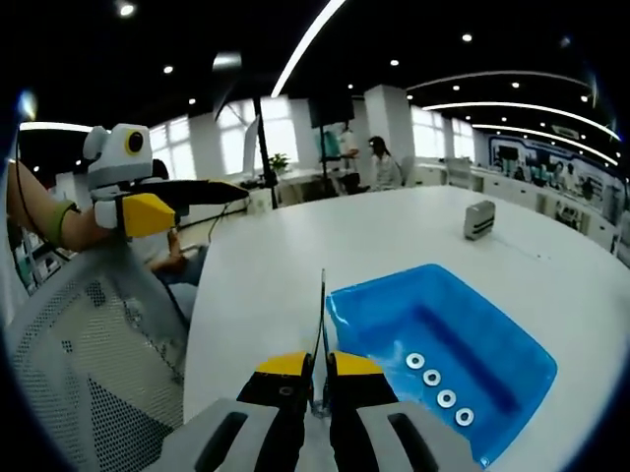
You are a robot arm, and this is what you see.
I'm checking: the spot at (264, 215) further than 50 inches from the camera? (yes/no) no
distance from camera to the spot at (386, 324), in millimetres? 186 millimetres
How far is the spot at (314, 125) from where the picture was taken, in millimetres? 1740 millimetres
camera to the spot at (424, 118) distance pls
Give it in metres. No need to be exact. 4.09 metres
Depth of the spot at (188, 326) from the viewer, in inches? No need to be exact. 9 inches
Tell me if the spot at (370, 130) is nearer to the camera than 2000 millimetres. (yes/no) no
